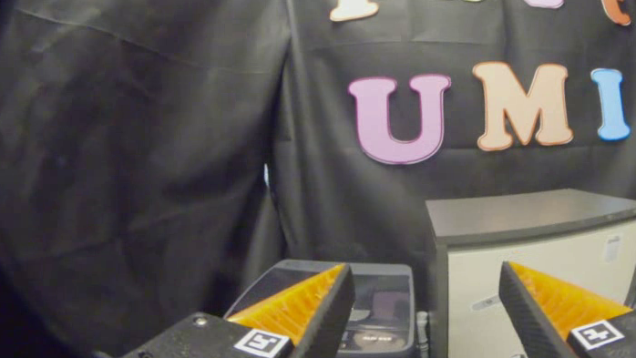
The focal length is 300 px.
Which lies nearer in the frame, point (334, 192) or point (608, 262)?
point (608, 262)

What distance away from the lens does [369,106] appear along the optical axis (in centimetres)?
72.7

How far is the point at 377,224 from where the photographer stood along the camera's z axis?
751mm

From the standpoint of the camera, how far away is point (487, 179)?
659 millimetres

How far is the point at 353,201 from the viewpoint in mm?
765

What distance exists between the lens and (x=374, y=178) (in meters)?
0.74

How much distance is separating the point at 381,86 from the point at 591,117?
0.62m

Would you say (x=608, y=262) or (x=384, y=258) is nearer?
(x=608, y=262)

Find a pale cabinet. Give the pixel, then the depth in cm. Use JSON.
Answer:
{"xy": [477, 341], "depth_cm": 24.5}

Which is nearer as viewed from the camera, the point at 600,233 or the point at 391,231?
the point at 600,233

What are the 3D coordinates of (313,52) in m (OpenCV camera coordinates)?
(-0.033, -0.385, 0.750)

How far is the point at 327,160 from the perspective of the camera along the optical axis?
2.515 ft

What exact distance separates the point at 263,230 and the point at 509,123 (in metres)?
0.73

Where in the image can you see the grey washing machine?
(376,351)

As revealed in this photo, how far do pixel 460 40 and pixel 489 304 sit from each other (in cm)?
72.4

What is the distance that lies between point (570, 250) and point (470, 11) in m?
0.77

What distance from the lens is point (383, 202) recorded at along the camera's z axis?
73.8cm

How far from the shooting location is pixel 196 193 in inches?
25.28

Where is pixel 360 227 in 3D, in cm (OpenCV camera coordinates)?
(10.5, 14.5, 77.1)
